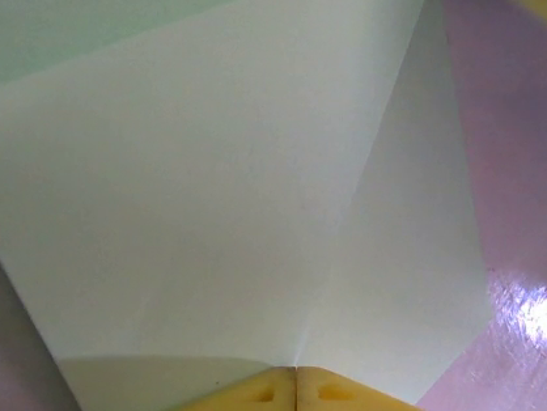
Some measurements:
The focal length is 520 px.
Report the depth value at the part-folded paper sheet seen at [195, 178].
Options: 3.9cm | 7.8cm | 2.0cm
7.8cm
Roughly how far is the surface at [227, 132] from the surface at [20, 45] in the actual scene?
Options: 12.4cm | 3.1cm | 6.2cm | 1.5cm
3.1cm
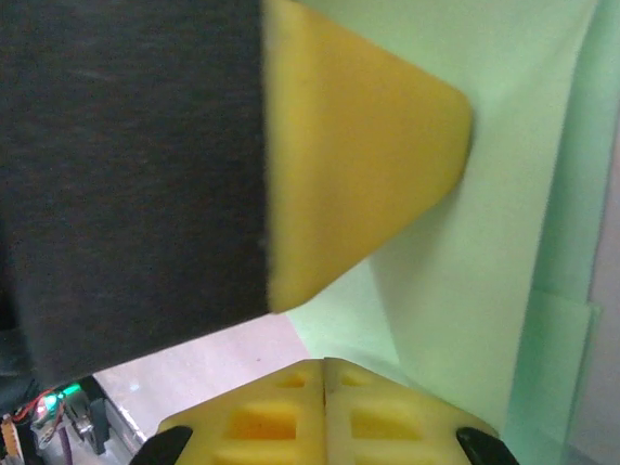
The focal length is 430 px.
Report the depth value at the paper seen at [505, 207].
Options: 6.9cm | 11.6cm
6.9cm
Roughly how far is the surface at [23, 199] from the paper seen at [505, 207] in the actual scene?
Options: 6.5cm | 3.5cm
6.5cm
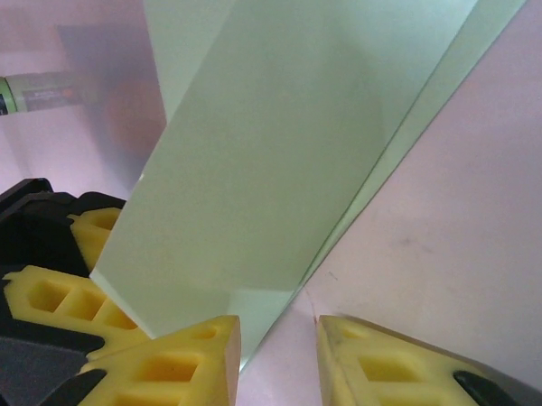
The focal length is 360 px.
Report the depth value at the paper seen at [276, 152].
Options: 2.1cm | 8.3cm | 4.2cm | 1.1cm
8.3cm
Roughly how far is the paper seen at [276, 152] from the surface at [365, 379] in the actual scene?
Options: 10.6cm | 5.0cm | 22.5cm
5.0cm
